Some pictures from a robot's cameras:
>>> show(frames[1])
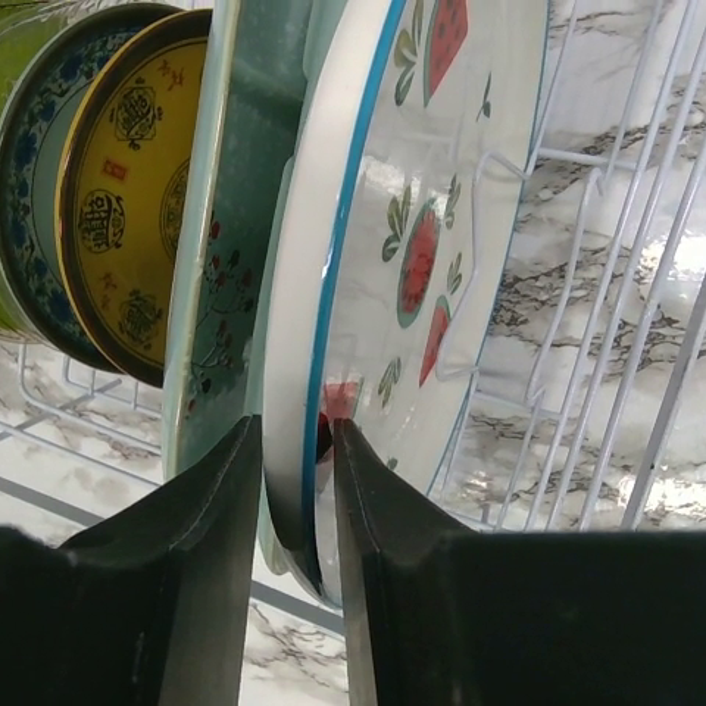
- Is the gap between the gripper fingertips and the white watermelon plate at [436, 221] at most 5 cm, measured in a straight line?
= Nope
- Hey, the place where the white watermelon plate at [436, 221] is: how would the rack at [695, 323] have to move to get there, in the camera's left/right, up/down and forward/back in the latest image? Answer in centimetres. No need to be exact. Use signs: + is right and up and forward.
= (-13, 3, -8)
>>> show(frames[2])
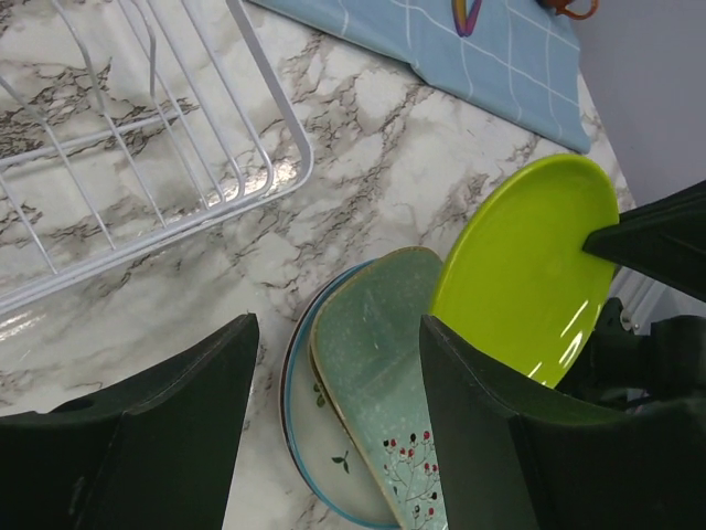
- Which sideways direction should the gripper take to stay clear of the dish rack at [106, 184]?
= right
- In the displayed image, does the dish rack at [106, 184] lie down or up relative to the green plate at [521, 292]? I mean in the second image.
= up
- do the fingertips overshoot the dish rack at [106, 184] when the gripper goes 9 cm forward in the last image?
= Nope
